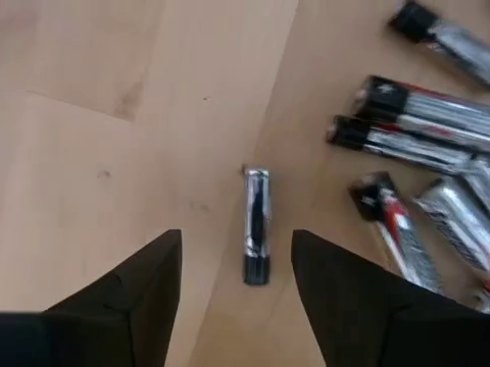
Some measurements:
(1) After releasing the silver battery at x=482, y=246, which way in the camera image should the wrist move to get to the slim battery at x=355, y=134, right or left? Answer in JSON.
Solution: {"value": "left"}
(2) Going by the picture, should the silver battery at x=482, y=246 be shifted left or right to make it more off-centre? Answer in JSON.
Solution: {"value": "right"}
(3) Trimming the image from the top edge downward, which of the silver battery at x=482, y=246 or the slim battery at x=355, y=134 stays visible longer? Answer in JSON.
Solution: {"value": "the silver battery"}
